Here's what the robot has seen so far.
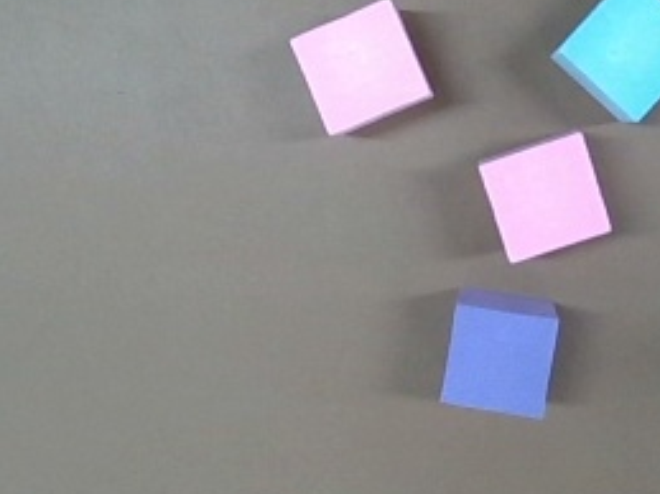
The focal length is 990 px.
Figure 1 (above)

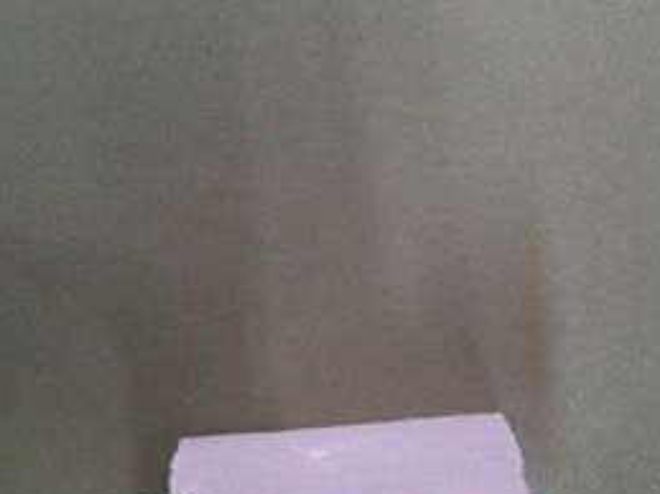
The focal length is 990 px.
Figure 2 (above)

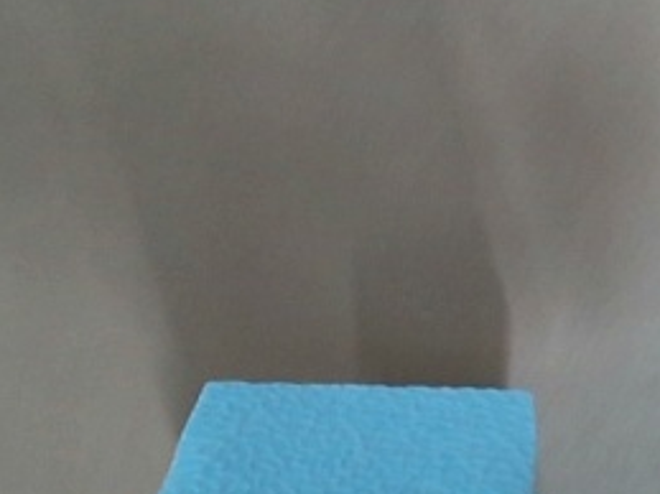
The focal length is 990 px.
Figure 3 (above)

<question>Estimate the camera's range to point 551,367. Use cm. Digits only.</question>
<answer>19.7</answer>
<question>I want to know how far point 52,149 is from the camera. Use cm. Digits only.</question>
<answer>20.5</answer>
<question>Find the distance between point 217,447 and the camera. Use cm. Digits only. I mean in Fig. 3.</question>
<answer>14.8</answer>
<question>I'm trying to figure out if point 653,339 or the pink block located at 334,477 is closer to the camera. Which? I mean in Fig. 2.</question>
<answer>pink block located at 334,477</answer>
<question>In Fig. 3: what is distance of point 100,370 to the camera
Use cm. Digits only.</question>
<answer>21.5</answer>
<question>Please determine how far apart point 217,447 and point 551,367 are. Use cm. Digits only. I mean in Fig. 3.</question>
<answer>7.8</answer>
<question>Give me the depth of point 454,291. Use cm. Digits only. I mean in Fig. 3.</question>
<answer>19.7</answer>
